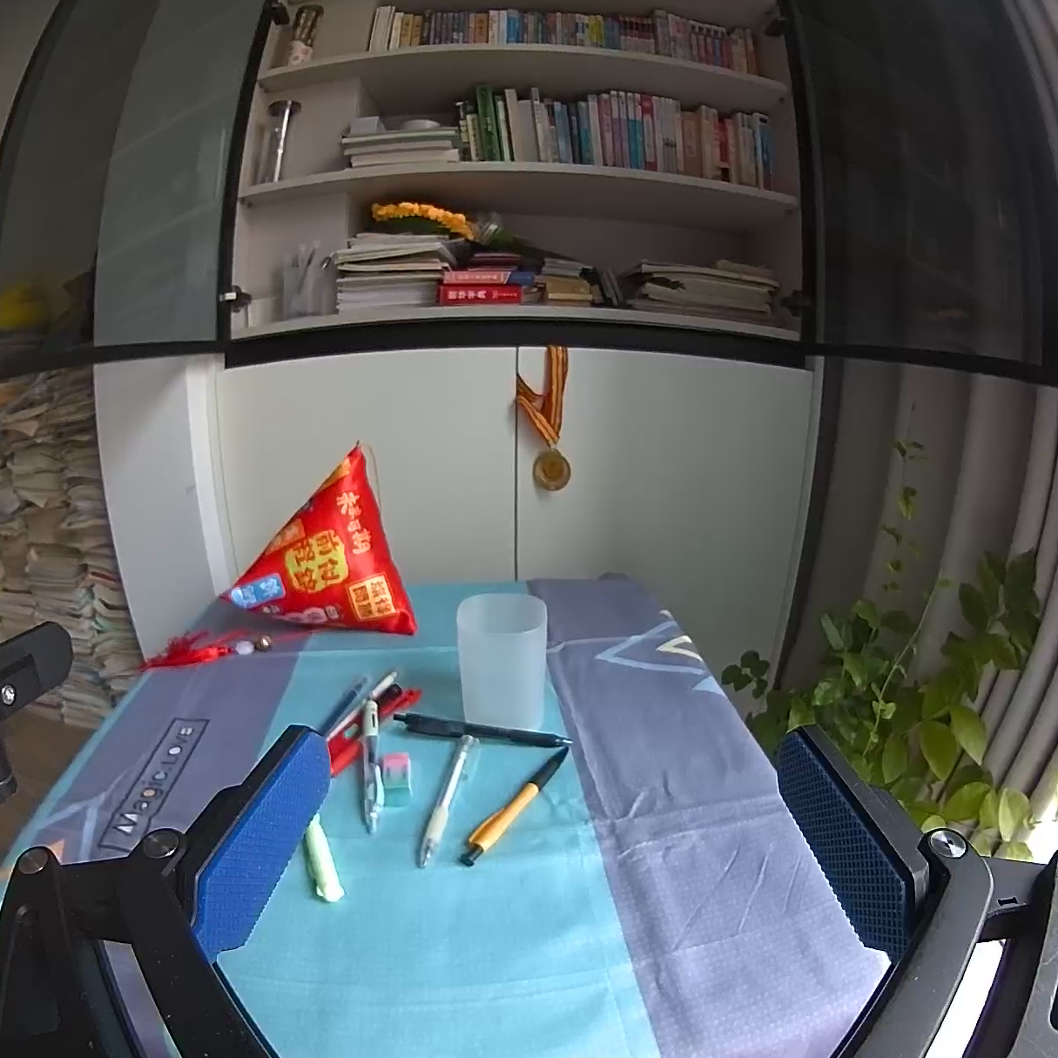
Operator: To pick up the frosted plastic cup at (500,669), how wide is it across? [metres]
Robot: 0.067 metres
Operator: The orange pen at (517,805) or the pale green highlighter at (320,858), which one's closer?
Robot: the pale green highlighter
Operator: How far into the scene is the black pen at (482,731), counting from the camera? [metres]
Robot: 0.401 metres
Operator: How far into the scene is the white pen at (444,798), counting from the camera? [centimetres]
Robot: 33.6 centimetres
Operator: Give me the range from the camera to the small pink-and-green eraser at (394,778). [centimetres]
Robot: 34.5 centimetres
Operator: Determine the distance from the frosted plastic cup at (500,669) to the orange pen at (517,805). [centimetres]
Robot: 10.3 centimetres
